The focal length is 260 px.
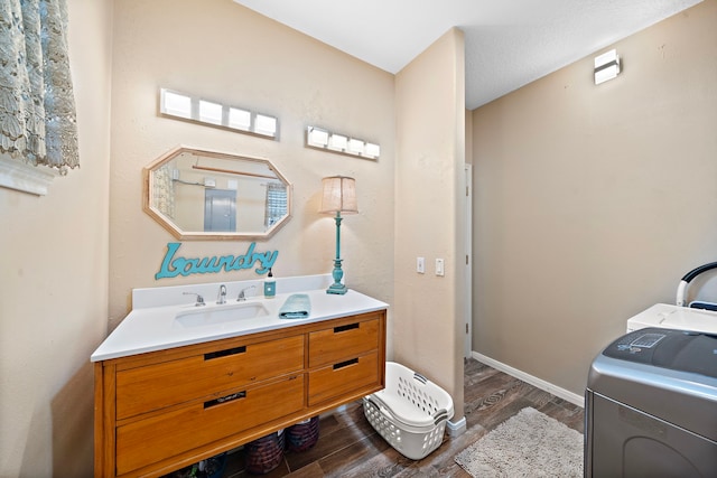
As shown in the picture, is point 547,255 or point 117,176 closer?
point 117,176

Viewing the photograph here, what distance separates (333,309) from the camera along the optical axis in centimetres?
135

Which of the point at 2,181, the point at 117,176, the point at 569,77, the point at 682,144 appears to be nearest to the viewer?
the point at 2,181

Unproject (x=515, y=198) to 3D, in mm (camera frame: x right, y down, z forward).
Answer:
(1473, -377, 2412)

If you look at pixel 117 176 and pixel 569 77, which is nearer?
pixel 117 176

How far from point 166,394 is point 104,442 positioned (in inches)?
7.4

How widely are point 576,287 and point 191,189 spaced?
2.78 m

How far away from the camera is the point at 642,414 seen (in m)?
0.67

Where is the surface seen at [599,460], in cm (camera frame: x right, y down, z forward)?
(69, 64, 74)

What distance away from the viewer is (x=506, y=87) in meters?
2.37

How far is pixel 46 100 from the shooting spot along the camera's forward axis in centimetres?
65

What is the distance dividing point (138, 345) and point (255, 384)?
0.45 m

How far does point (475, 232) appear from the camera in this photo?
2.77m

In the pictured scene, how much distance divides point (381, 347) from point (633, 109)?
2.29 meters

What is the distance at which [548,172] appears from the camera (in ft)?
7.14

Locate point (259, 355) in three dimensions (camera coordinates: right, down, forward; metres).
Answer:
(-0.42, 0.49, 1.09)

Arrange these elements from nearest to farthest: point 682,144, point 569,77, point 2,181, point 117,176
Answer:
1. point 2,181
2. point 117,176
3. point 682,144
4. point 569,77

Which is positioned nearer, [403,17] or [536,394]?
[403,17]

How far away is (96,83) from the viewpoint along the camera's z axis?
1109 mm

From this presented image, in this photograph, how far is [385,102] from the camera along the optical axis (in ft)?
7.13

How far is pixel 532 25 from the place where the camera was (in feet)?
5.53

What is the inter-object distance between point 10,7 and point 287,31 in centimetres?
160

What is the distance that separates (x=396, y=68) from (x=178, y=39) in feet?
4.99
